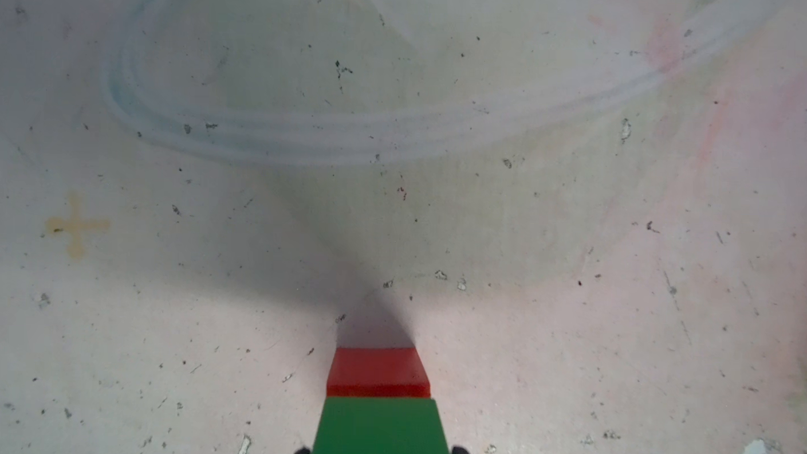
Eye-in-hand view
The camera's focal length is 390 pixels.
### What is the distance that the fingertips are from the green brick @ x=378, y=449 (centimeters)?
1.5 centimeters in a straight line.

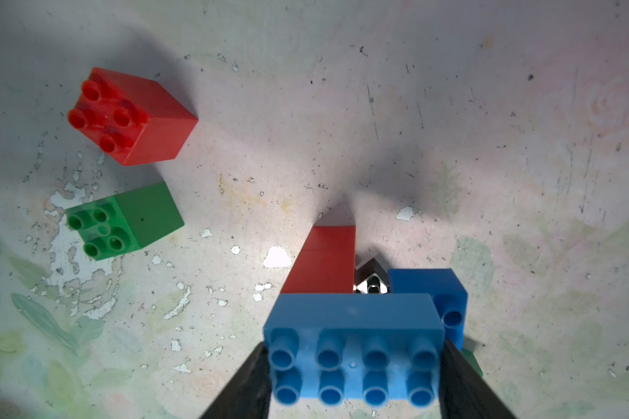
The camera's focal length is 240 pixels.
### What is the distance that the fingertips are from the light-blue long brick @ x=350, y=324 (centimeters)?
2.6 centimeters in a straight line.

